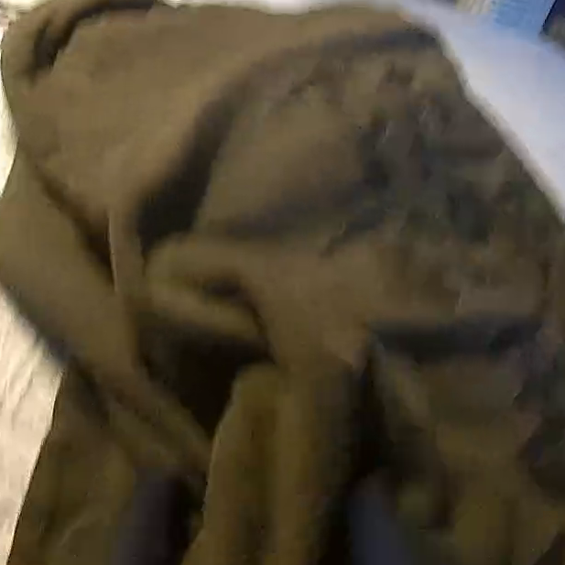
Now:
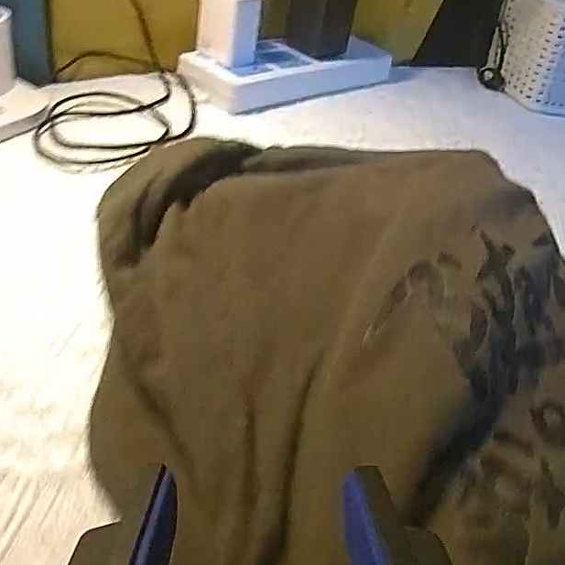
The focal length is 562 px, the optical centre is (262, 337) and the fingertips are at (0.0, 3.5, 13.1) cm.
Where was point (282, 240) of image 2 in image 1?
[183, 55]
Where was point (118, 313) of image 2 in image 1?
[20, 126]
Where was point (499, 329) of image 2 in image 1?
[403, 133]
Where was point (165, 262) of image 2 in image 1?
[63, 77]
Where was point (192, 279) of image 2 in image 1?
[89, 89]
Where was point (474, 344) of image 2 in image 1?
[373, 142]
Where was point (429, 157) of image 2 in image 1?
[342, 5]
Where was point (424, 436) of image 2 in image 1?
[322, 207]
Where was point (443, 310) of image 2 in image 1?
[350, 115]
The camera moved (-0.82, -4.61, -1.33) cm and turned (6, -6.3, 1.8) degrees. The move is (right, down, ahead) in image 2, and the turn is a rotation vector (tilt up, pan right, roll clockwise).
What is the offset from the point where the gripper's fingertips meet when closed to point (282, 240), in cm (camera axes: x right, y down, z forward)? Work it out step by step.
Same point in image 1: (183, 55)
Lens distortion: too large to triangulate
Depth by eye ≈ 25.0 cm
Right of the camera = (x − centre x) × depth ÷ focal length = (282 − 262) × 25.0 ÷ 562 = 0.9 cm
Down from the camera = (y − centre y) × depth ÷ focal length = (240 − 337) × 25.0 ÷ 562 = -4.3 cm
Offset = (right, down, depth) − fingertips = (0.9, -4.3, 25.0) − (0.0, 3.5, 13.1) = (0.9, -7.8, 11.9) cm
Would closing now pinch that exact spot? no
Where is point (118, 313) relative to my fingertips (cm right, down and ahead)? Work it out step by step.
Same point in image 1: (20, 126)
Lens distortion: too large to triangulate
Depth by eye ≈ 22.4 cm
Right of the camera ≈ -5.9 cm
Down from the camera ≈ -1.0 cm
Offset = (right, down, depth) − fingertips = (-5.9, -1.0, 22.4) − (0.0, 3.5, 13.1) = (-5.9, -4.5, 9.3) cm
Would closing now pinch that exact spot? no
